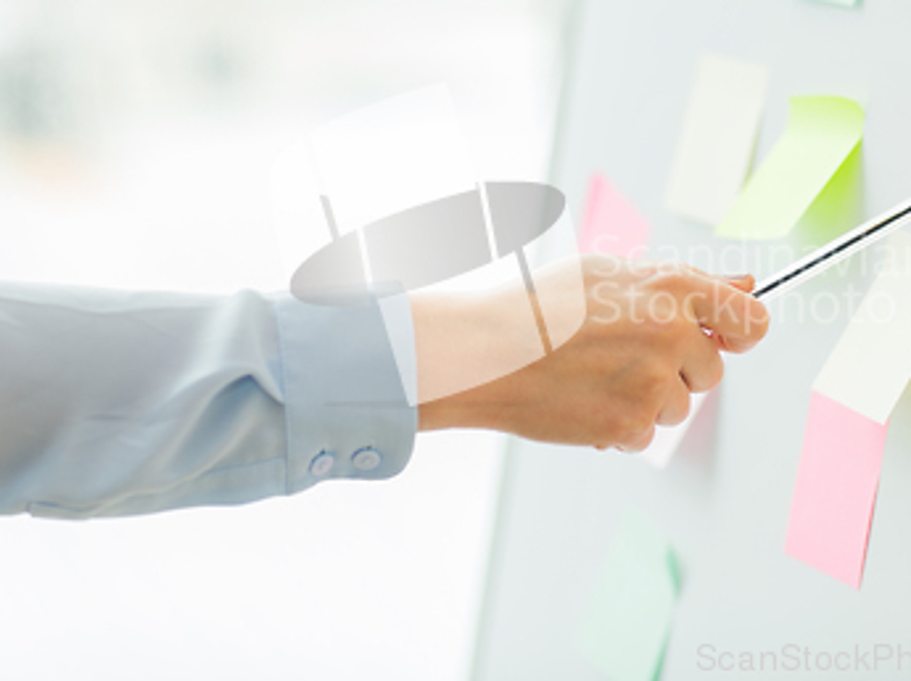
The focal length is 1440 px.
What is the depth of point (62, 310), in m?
0.58
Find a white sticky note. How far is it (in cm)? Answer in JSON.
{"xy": [893, 325], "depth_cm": 60.9}
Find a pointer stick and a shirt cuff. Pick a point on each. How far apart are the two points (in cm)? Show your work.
Pointer stick: at (848, 244), depth: about 60.0 cm
Shirt cuff: at (344, 391), depth: about 59.9 cm
Difference across the image: about 21.9 cm
Depth difference = 60.0 - 59.9 = 0.1 cm
Distance = sqrt(difference across the image^2 + depth difference^2) = sqrt(21.9^2 + 0.1^2) = 21.9 cm
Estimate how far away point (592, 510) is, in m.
0.82
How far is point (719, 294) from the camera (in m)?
0.62
